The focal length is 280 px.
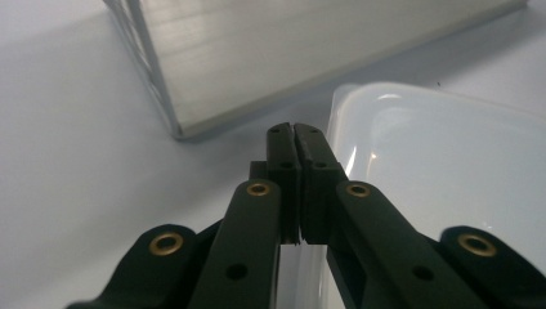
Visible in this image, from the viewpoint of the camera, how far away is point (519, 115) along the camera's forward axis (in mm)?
211

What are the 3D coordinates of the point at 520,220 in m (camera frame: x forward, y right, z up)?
(0.169, 0.151, -0.040)

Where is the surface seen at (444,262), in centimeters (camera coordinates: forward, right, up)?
(5.3, 3.3, -2.0)

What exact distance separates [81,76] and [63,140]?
55 mm

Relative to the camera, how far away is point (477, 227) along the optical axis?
0.542 ft

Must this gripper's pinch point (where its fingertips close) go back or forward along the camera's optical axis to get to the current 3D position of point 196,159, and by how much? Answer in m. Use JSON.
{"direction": "forward", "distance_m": 0.060}

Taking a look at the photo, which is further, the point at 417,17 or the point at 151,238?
the point at 417,17

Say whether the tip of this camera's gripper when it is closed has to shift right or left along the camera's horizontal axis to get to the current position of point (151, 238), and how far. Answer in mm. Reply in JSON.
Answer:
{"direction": "left", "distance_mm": 37}

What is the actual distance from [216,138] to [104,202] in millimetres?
73

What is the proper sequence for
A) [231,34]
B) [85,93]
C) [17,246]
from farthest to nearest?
[231,34]
[85,93]
[17,246]

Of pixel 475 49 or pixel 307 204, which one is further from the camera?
pixel 475 49

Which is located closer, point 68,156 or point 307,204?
point 307,204

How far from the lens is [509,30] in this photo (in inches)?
11.01

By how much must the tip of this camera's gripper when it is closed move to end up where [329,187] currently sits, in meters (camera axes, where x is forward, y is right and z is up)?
(-0.028, 0.007, -0.008)

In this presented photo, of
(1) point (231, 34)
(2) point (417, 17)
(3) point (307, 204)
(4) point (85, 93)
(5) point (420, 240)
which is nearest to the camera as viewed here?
(5) point (420, 240)

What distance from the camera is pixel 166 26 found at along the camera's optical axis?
211 millimetres

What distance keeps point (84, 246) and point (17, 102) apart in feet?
0.38

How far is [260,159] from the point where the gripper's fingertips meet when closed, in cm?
6.6

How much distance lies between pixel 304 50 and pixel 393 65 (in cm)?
8.0

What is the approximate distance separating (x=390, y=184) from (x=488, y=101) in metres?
0.12

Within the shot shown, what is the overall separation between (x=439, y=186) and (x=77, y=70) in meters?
0.26

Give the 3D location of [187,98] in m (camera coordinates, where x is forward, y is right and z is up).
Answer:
(0.177, -0.054, 0.036)

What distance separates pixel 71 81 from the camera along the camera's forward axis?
0.19 m

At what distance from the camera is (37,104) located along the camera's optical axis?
0.18 metres

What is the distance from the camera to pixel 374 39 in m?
0.23

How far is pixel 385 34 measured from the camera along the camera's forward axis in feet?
0.76

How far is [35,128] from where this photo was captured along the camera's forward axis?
0.17 metres
